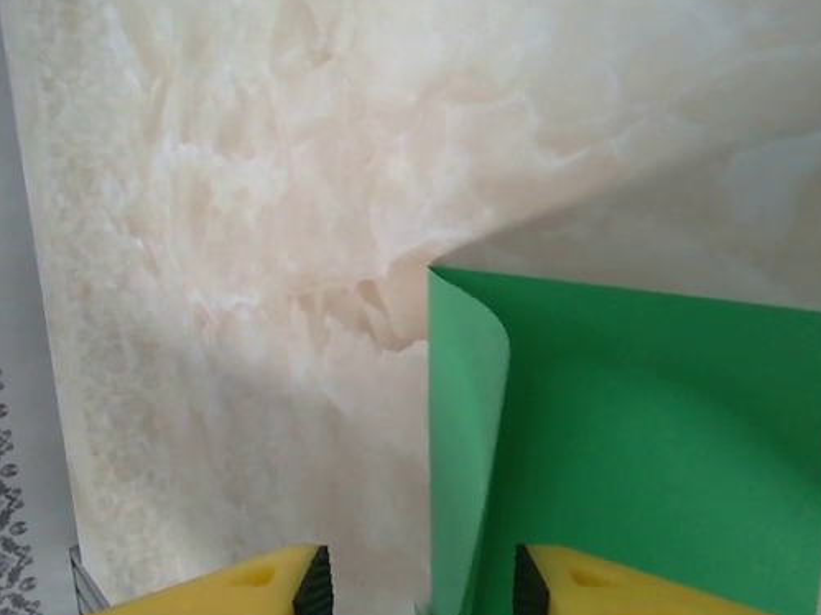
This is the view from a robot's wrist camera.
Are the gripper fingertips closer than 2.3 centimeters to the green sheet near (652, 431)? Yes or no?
No.
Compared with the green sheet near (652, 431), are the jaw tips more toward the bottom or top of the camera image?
Bottom.
